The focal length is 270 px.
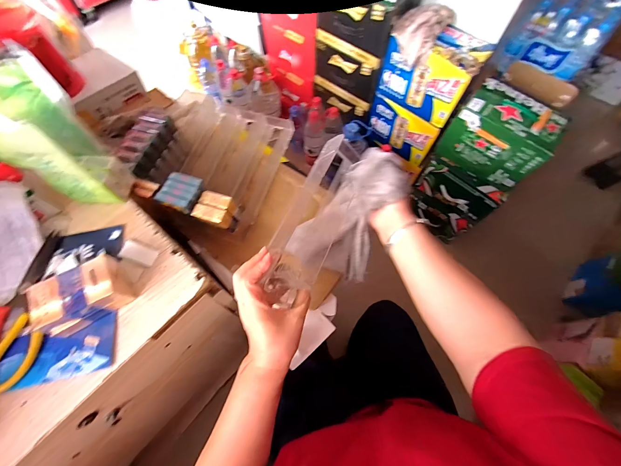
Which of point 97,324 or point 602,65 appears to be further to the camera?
point 602,65

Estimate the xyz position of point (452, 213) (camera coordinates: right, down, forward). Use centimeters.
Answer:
(56.2, -7.9, 108.5)

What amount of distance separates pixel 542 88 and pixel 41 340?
1.52m

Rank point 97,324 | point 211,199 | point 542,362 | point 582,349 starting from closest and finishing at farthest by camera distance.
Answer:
point 542,362, point 97,324, point 211,199, point 582,349

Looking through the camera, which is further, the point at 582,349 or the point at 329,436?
the point at 582,349

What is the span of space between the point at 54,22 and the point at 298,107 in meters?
0.83

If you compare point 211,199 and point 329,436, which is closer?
point 329,436

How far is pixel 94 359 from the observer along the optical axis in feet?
1.08

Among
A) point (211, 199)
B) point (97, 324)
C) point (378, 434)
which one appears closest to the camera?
point (378, 434)

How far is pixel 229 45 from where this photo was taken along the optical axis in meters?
1.45

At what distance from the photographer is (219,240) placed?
1.697 ft

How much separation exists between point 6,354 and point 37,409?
0.277ft

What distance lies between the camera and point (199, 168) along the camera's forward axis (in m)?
0.57

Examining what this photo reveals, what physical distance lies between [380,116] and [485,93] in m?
0.37

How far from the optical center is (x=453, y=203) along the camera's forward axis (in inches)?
41.22

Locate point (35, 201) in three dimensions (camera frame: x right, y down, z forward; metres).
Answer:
(-0.393, -0.046, 0.391)

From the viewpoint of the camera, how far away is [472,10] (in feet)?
2.94

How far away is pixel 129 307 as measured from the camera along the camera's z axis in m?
0.36

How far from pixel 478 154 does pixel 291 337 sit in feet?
2.88

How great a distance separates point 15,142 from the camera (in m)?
0.30

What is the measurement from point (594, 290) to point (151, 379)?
1482mm

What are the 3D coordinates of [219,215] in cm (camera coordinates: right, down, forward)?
(-14.5, -2.9, 43.6)

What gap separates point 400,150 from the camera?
1147mm
